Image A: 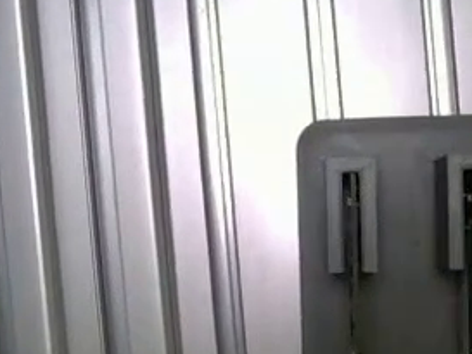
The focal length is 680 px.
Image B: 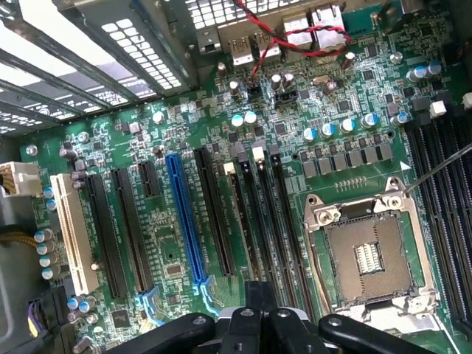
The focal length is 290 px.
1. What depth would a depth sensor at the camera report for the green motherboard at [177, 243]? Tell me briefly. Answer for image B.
Somewhere near 8.3 inches.
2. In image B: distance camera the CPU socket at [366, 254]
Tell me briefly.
7.9 inches, roughly.
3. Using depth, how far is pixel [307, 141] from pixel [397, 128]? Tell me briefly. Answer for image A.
Roughly 1.2 inches in a straight line.
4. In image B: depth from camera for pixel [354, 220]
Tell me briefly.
Around 7.8 inches.
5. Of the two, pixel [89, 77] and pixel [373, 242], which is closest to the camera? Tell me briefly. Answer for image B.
Pixel [89, 77], by the look of it.
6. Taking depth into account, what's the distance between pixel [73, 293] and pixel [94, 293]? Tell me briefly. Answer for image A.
Looks like 0.3 inches.
